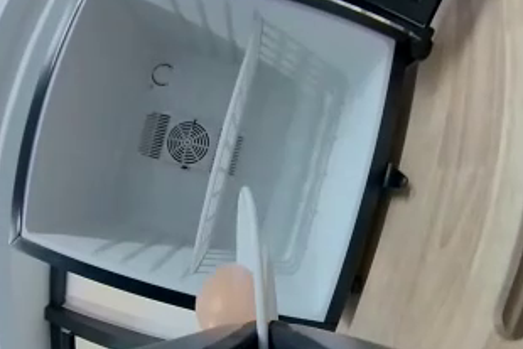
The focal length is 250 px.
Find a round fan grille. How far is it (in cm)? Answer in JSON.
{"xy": [189, 140], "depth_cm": 46.4}
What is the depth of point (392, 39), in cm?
28.3
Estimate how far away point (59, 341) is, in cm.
103.1
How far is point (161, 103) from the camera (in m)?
0.459
